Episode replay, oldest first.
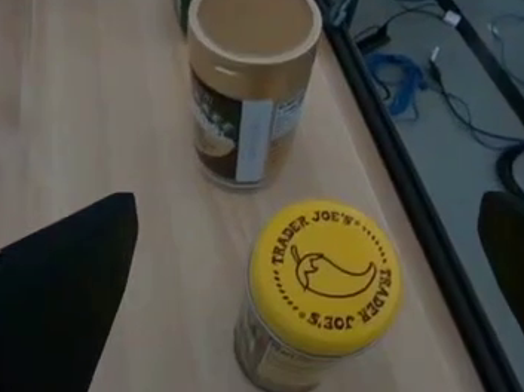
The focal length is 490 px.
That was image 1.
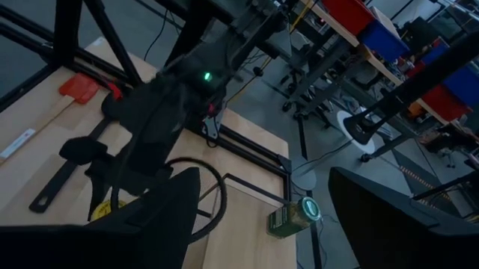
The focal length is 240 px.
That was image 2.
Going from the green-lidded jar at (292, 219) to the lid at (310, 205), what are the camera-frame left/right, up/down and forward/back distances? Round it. 0.03 m right, 0.03 m up, 0.00 m back
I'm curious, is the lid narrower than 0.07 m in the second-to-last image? yes
